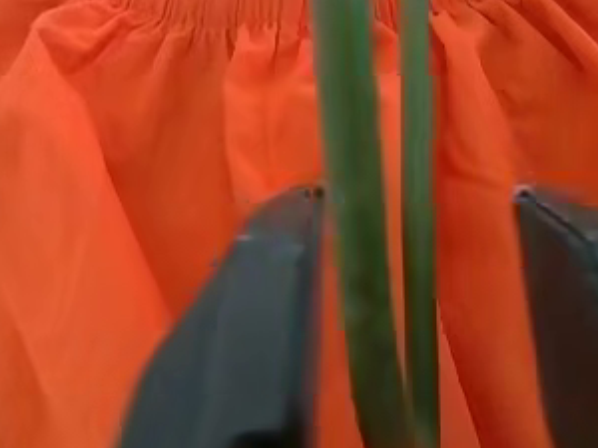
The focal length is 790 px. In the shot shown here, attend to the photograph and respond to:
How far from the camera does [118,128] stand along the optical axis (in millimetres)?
223

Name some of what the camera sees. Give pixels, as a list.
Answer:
- hanger wire (385, 293)

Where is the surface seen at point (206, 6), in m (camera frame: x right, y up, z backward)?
(-0.028, 0.067, -0.239)

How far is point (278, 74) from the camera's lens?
0.737ft

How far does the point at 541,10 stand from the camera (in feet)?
0.743

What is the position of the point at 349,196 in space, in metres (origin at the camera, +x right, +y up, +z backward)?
(0.006, 0.003, -0.091)

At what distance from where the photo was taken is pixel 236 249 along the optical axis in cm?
7.9

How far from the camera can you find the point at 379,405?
104 mm

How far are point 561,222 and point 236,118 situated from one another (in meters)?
0.145

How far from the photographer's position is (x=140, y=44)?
23.5cm

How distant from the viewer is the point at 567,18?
0.220 meters

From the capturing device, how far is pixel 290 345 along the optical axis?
0.067 meters

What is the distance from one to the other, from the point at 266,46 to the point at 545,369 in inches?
6.39
